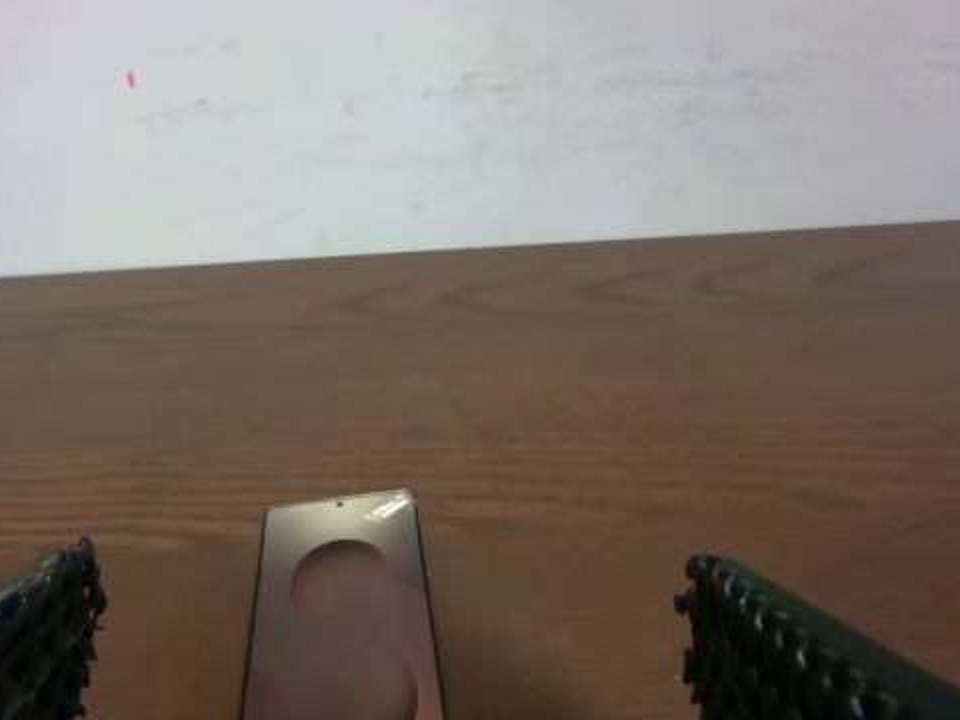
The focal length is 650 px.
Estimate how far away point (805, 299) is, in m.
0.492
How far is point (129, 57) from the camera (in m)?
0.523
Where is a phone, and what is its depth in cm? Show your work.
Position in the image: (343, 653)
Edges: (255, 605), (429, 605)
Apparent span = 429 - 255 = 174 px
Actual span ~ 7.7 cm
Distance = focal length * actual span / apparent span = 650 * 7.7 / 174 = 28.8 cm
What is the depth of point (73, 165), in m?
0.565
